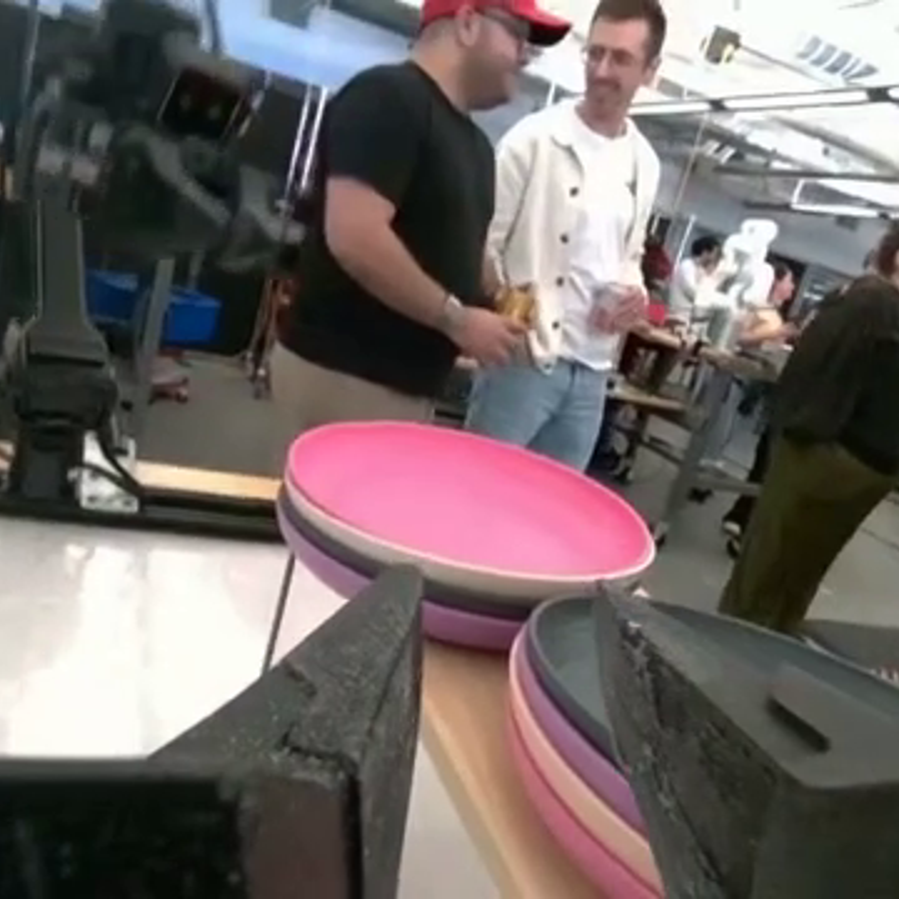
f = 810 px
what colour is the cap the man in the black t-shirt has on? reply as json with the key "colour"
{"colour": "red"}
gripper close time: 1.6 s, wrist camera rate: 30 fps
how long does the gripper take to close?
1.6 s
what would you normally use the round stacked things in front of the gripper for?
they're plates, normally used for serving and eating food.
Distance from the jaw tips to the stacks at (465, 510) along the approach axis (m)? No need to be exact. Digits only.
0.32
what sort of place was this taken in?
it looks like a busy indoor workshop or robotics lab.
